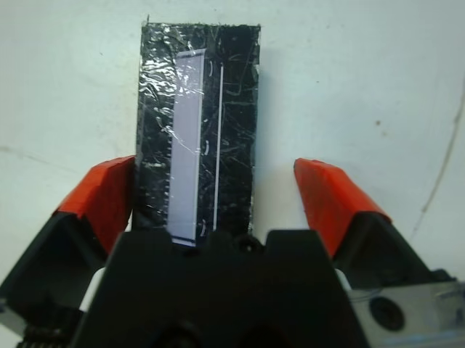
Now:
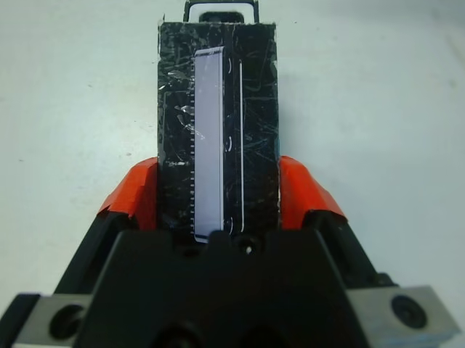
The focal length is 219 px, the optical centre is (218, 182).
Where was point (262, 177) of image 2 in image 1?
moved
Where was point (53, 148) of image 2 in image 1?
out of view
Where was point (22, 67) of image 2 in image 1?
out of view
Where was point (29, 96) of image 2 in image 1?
out of view
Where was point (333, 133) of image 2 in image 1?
out of view
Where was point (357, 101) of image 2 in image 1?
out of view
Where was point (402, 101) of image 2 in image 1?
out of view
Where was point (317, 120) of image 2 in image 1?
out of view
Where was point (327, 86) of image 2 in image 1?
out of view
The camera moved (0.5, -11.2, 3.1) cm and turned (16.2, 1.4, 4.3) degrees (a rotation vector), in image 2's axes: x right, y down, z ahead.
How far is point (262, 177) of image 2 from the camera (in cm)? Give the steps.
Match in image 1: it moved, so can't triangulate
Estimated depth ≈ 10.9 cm
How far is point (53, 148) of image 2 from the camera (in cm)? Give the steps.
Match in image 1: out of view, so can't triangulate
Estimated depth ≈ 17.2 cm
